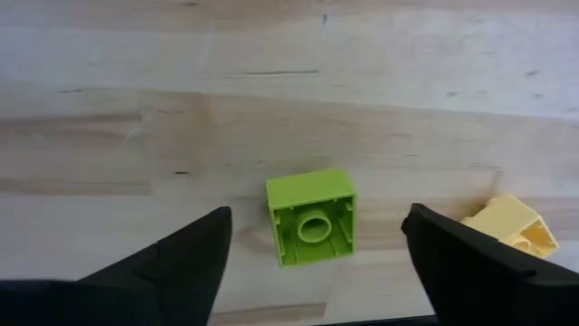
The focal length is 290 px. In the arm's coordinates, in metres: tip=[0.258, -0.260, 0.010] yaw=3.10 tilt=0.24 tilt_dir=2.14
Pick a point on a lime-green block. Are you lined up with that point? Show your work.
Lime-green block: pixel (312, 217)
Spot straight below the gripper: (318, 216)
Gap right in the picture ≈ -0.003 m
Gap up in the picture ≈ 0.001 m
Picture right, in the arm's axes = (cos(yaw), sin(yaw)) = (cos(3.10), sin(3.10)) = (-0.999, 0.042)
Picture up, in the arm's axes = (-sin(yaw), cos(yaw)) = (-0.042, -0.999)
Move = gap right · picture right + gap up · picture up = -0.003 · (-0.999, 0.042) + 0.001 · (-0.042, -0.999) = (0.003, -0.001) m
New position = tip + move = (0.258, -0.260) + (0.003, -0.001) = (0.261, -0.261) m
Length of the move = √(0.003² + (-0.001)²) = 0.003 m
Lined up (within 0.02 m)? 0.003 < 0.02, so yes
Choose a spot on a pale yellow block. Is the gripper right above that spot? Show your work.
Pale yellow block: pixel (511, 228)
Spot straight below the gripper: (318, 216)
Gap right in the picture ≈ 0.090 m
Gap up in the picture ≈ -0.021 m
Picture right, in the arm's axes = (cos(yaw), sin(yaw)) = (cos(3.10), sin(3.10)) = (-0.999, 0.042)
Picture up, in the arm's axes = (-sin(yaw), cos(yaw)) = (-0.042, -0.999)
Move = gap right · picture right + gap up · picture up = 0.090 · (-0.999, 0.042) + (-0.021) · (-0.042, -0.999) = (-0.089, 0.025) m
New position = tip + move = (0.258, -0.260) + (-0.089, 0.025) = (0.169, -0.235) m
Length of the move = √((-0.089)² + 0.025²) = 0.092 m
Lined up (within 0.02 m)? 0.092 ≥ 0.02, so no
